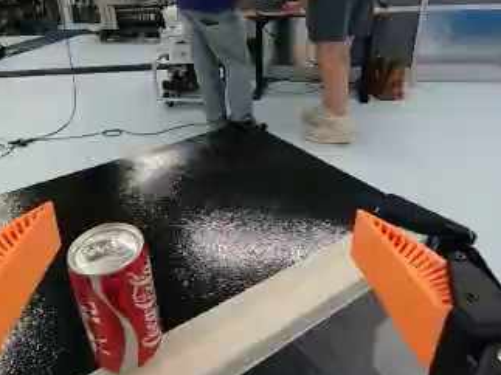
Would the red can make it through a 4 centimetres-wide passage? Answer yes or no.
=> No
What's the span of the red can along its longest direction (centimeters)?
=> Probably 11.3 centimetres.
